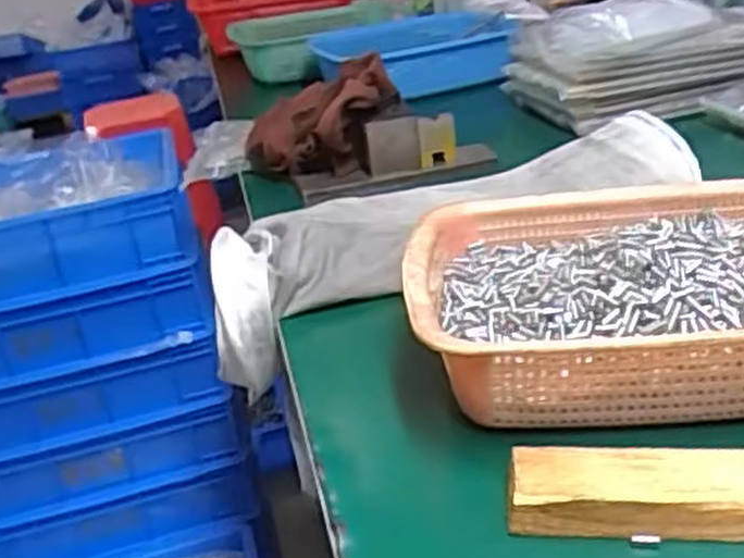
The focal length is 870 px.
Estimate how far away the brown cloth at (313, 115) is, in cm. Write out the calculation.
Edges: (251, 168), (395, 85)
True size ≈ 17.3 cm
Size in pixels = √((395 − 251)² + (168 − 85)²) = 166 px
Depth = focal length × true size / size in pixels = 870 × 17.3 / 166 = 90.7 cm
